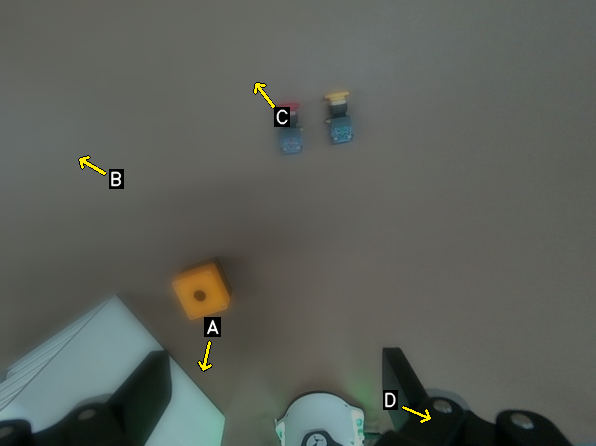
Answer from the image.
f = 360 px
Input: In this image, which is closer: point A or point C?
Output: point C
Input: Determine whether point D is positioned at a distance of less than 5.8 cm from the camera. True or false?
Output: false
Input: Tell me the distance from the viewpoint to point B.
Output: 60.0 cm
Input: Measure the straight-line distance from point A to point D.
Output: 70.6 cm
